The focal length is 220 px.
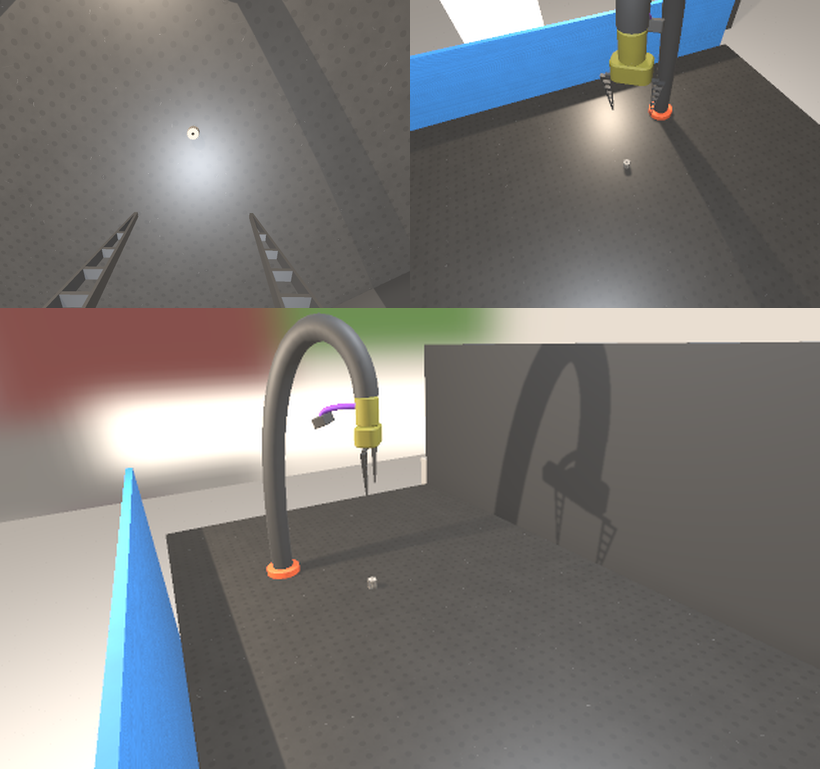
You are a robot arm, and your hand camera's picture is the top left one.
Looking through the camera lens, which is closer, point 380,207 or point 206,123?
point 206,123

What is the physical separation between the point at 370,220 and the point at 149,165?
1.671 feet

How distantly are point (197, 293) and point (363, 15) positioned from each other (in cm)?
68.8

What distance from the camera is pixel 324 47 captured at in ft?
1.245

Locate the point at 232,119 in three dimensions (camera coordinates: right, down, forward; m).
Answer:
(0.054, -0.067, 0.418)

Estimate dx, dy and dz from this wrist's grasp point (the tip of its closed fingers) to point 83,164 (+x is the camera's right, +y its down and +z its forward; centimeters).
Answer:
(-24.2, -2.6, 27.3)

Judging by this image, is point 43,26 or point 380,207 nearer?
point 43,26

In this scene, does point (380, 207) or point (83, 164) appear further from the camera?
point (380, 207)

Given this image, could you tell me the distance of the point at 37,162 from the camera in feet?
1.459

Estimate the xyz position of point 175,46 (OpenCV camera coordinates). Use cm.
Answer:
(-5.2, -18.7, 37.9)

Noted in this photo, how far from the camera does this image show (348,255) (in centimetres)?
52.1

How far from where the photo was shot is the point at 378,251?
518mm

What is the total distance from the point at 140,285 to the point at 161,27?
58.5 centimetres

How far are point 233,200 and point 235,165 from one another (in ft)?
0.267

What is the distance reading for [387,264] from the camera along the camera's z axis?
1.740 feet

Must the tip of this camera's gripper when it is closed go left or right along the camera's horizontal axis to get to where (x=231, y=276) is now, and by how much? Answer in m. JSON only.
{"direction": "right", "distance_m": 0.074}

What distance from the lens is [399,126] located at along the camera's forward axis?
16.67 inches

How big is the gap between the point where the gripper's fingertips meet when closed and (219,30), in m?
0.329

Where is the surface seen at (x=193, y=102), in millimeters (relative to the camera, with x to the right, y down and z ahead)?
(-21, -97, 408)

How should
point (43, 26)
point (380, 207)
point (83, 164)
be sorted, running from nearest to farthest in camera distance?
point (43, 26), point (83, 164), point (380, 207)

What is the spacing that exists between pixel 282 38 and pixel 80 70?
0.365m

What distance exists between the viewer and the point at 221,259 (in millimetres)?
524

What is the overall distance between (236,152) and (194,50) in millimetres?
207

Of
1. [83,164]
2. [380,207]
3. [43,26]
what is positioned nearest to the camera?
[43,26]

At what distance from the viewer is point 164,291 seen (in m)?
0.555

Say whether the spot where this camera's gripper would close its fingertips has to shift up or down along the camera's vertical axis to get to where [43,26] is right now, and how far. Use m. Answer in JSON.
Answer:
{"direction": "up", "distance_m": 0.266}

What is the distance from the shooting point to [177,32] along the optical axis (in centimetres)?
37.2
